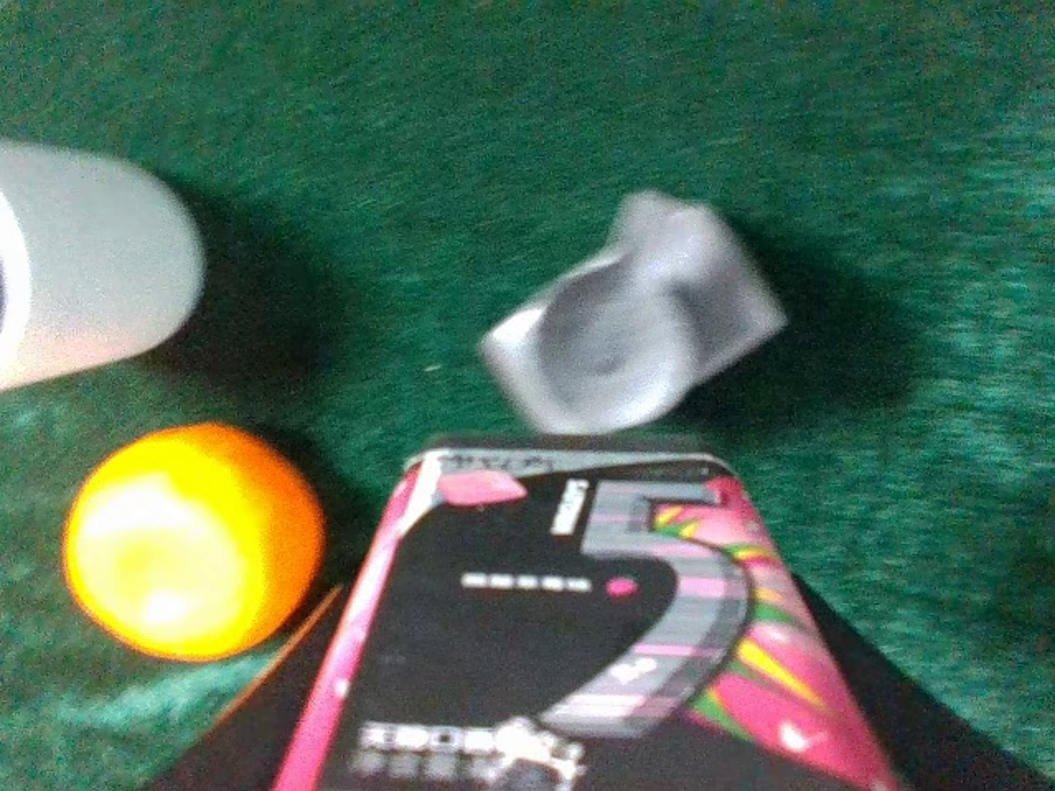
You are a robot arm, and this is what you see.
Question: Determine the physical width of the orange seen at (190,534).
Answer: About 7.7 centimeters

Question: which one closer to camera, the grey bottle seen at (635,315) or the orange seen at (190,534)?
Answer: The grey bottle

